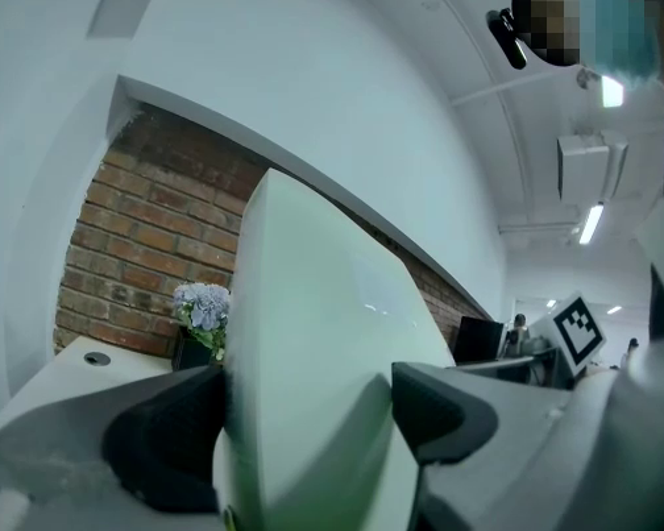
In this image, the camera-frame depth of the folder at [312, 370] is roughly 76 mm.
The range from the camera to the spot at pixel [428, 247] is 989 mm.
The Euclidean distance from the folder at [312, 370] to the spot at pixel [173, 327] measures 566 mm.
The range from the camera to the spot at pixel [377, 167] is 718 mm.
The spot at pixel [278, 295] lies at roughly 86 mm from the camera.
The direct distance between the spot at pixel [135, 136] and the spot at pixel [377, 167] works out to 809 mm.
